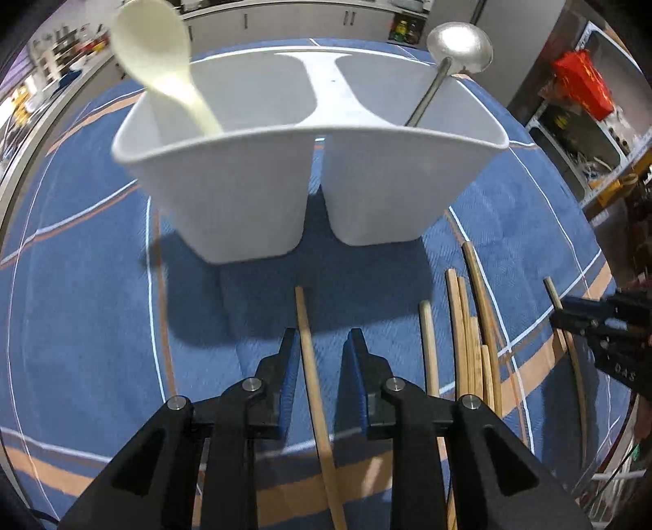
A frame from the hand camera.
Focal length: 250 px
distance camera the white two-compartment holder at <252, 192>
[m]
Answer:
Approximately 0.087 m
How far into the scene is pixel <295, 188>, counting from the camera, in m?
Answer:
Approximately 0.093 m
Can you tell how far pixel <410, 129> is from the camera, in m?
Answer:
Approximately 0.067 m
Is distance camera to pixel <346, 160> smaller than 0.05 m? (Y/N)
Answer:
N
